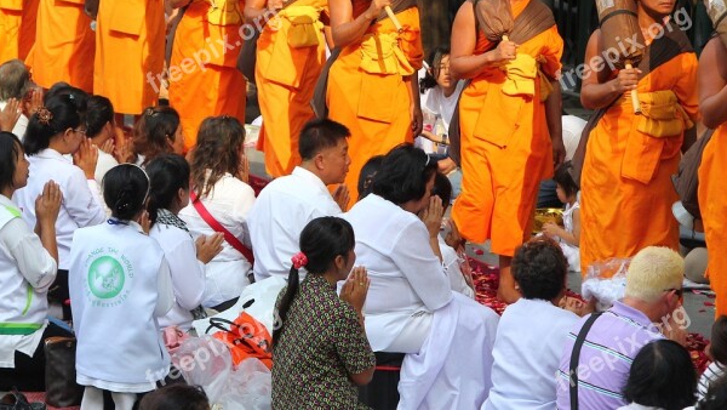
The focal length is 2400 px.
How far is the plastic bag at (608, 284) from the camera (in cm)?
1009.5
